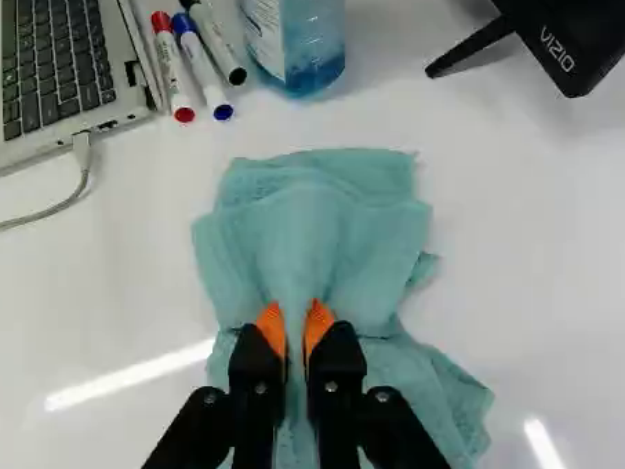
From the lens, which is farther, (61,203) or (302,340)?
(61,203)

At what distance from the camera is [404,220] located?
20.6 centimetres

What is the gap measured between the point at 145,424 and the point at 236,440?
12.8 centimetres

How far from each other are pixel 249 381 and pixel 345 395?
37mm

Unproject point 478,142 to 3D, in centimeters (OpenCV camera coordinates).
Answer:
(12.0, -6.6, 25.3)

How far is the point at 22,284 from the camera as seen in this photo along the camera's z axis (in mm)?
227

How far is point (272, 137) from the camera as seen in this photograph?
0.865ft

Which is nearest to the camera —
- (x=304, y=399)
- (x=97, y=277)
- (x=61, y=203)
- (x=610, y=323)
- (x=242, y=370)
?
(x=242, y=370)

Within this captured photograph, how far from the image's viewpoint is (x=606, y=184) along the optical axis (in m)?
0.24

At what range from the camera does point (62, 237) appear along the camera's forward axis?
24.0cm

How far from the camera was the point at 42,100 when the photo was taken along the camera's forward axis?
0.28 m

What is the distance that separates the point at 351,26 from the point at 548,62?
0.523 ft

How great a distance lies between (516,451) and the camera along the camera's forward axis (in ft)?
0.59

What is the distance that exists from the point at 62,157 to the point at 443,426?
338mm

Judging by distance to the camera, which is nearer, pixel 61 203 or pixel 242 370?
pixel 242 370

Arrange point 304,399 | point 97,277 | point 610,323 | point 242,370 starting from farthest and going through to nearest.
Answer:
point 97,277, point 610,323, point 304,399, point 242,370

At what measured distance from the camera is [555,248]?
0.22m

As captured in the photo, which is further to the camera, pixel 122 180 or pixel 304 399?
pixel 122 180

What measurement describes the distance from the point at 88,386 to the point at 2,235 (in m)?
0.15

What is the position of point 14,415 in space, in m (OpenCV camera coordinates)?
(-0.196, 0.119, 0.193)

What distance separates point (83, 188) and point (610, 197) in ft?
1.25

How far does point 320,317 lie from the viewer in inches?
5.71

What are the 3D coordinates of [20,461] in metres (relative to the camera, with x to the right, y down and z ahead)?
(-0.185, 0.143, 0.183)
